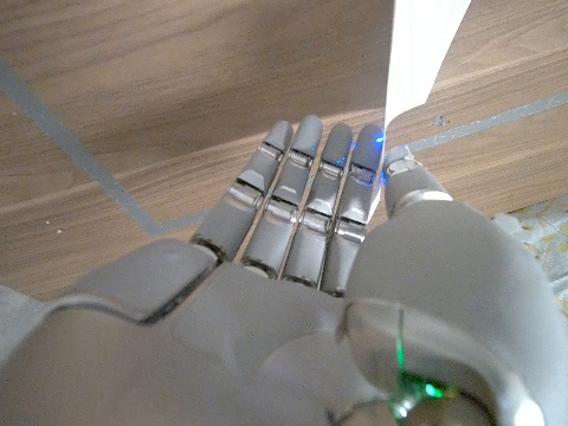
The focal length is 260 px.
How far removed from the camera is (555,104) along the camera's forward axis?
1.152 ft

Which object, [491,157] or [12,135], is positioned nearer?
[12,135]

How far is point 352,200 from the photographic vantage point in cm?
11.3

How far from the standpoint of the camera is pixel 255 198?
0.382 ft

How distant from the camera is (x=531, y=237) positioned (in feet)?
1.541

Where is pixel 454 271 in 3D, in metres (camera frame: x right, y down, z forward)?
(0.037, 0.012, 0.052)

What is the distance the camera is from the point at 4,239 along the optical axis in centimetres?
36.1

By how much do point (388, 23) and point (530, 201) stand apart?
0.541 m

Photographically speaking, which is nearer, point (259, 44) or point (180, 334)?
point (180, 334)

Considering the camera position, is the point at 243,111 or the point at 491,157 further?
the point at 491,157

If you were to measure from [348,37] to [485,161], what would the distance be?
0.325 metres

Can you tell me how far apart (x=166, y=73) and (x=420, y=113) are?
0.954 feet

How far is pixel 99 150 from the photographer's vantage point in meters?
0.301

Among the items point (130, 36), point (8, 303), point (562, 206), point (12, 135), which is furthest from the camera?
point (562, 206)

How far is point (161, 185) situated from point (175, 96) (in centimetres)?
10.9

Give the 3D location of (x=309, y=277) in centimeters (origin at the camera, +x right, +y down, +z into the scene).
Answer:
(1.0, 2.3, 10.1)

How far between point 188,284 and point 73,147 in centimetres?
29.7

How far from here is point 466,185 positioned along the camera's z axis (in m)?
0.443

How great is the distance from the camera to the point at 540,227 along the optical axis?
1.553ft

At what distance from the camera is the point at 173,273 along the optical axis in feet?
0.242

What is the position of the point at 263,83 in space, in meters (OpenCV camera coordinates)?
(-0.019, -0.121, 0.276)

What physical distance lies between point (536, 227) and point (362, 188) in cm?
60.3

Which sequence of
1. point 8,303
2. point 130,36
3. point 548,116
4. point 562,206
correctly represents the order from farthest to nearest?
point 562,206
point 8,303
point 548,116
point 130,36
